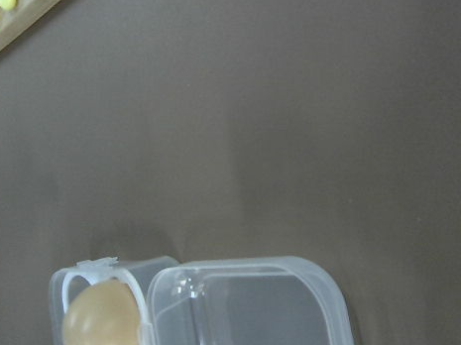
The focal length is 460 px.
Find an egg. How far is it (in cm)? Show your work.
Position in the image: (101, 320)
Endpoints: (62, 324), (139, 324)
Span in the image = 139 - 62 = 77 px
Real span ≈ 3.9 cm
Depth = focal length · real span / span in the image = 460 · 3.9 / 77 = 23.3 cm
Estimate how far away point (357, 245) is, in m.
0.19
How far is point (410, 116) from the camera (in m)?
0.17
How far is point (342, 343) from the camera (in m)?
0.18
